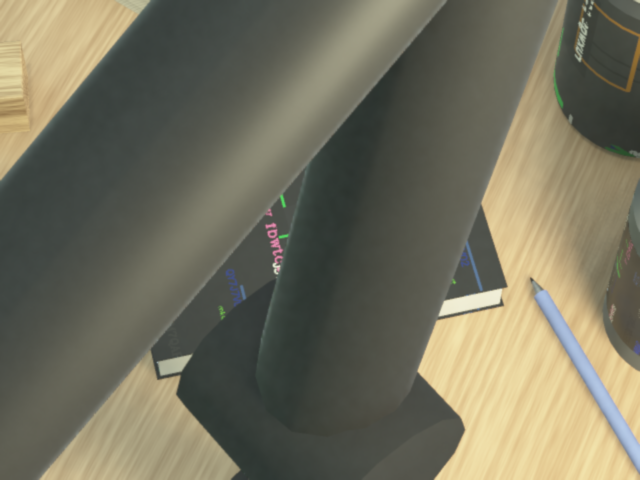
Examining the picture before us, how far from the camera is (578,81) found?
41.43 inches

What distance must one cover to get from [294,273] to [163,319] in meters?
0.179

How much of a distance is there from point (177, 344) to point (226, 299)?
33 mm

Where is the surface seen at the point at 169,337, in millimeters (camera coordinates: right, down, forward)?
(-71, 46, 1010)

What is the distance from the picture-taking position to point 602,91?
40.93 inches

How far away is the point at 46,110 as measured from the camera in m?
1.093

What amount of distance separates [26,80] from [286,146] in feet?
1.871

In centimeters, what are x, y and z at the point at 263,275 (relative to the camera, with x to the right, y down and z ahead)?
(-2.7, 1.7, 102.6)

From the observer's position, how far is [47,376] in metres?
0.542

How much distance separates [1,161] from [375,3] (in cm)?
57.5

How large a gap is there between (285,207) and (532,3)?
1.485 ft

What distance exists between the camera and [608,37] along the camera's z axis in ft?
3.288

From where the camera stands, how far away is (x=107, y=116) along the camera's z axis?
0.536 metres

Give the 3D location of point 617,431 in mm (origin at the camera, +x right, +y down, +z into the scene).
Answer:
(139, 90, 1006)

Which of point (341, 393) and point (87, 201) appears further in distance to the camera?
point (341, 393)

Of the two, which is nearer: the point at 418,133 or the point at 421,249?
the point at 418,133

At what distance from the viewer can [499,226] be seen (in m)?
1.064

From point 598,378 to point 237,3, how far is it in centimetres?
52.7

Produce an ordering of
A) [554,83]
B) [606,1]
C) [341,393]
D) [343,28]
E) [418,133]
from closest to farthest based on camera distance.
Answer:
[343,28], [418,133], [341,393], [606,1], [554,83]

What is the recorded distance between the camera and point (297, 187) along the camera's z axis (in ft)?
3.441

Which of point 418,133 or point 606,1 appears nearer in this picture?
point 418,133

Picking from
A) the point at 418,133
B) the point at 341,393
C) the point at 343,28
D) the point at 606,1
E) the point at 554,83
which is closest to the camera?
the point at 343,28

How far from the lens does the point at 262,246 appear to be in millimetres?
1033
